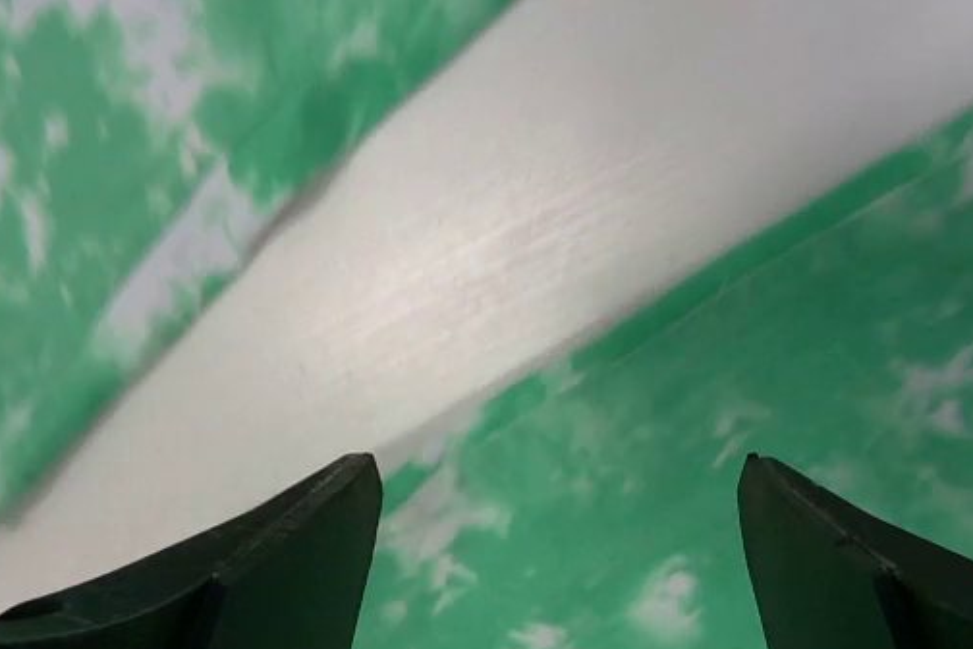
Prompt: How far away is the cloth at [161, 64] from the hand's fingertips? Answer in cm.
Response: about 19.3 cm

